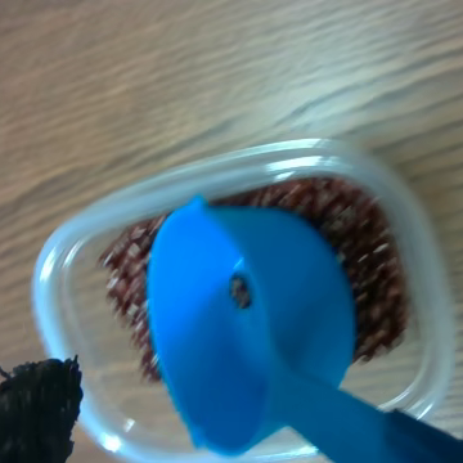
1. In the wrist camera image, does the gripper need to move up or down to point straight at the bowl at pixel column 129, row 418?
down
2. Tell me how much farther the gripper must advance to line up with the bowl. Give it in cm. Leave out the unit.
11.8
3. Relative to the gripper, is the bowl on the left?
yep
